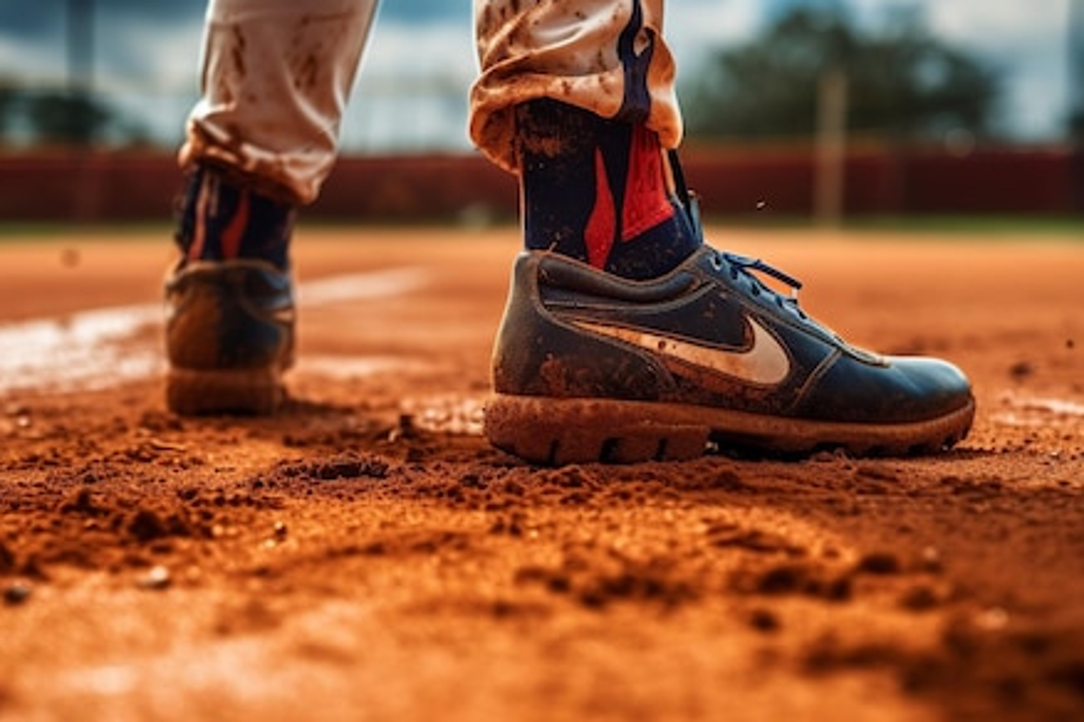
the black sneaker at pixel (699,369) width, estimated ... 0.13 meters.
true width of the black sock at pixel (600,191) ... 0.10 meters.
the nike swoosh logo real-world length ... 0.14 meters.
real length of the shoe sole at pixel (691,433) ... 0.29 meters.
the black sneaker at pixel (699,369) overall length ... 0.29 meters.
